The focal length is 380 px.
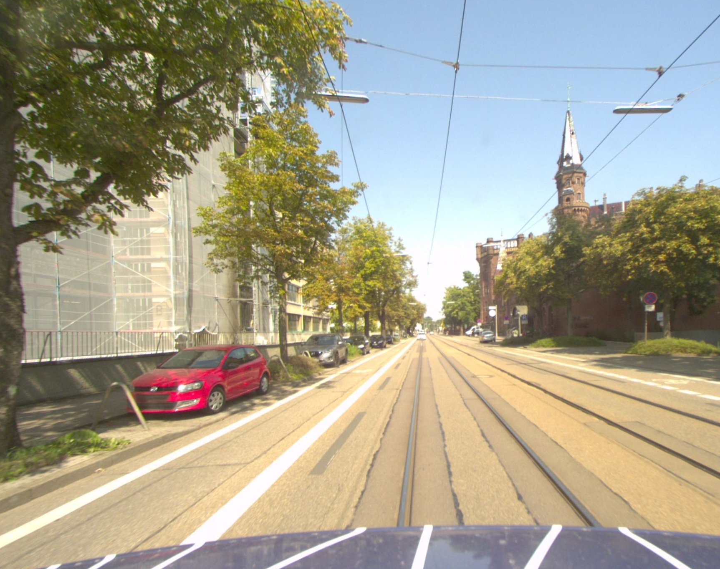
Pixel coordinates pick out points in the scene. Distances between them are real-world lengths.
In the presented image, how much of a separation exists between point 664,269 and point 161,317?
2635cm

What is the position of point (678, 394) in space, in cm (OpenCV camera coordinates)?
(731, 246, 732)

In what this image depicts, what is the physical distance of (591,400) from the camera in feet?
24.3

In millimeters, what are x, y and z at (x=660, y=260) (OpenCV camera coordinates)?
(13152, -1170, 14762)

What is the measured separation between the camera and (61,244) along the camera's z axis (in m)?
6.24

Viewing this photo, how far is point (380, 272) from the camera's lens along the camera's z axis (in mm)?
32955

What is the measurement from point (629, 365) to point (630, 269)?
16.8 ft

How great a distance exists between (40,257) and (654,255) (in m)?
19.9

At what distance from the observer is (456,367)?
53.0ft

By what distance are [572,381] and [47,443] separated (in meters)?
11.8

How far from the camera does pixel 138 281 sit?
981 inches

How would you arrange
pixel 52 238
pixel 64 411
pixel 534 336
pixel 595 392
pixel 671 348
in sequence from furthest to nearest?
pixel 534 336
pixel 671 348
pixel 64 411
pixel 595 392
pixel 52 238

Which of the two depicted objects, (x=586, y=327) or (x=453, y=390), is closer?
(x=453, y=390)

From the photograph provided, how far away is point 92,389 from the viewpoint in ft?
38.1

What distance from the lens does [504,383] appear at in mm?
10617

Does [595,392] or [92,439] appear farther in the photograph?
[595,392]

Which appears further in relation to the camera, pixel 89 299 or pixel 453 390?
pixel 89 299

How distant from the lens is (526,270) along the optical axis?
97.4ft

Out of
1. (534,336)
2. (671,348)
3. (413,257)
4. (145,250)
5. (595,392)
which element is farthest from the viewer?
(534,336)

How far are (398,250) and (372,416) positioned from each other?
2997cm

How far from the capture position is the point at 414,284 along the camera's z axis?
168 feet

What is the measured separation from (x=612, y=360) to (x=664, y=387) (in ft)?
27.3

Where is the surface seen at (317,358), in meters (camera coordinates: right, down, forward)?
(-1.80, 3.46, 17.89)
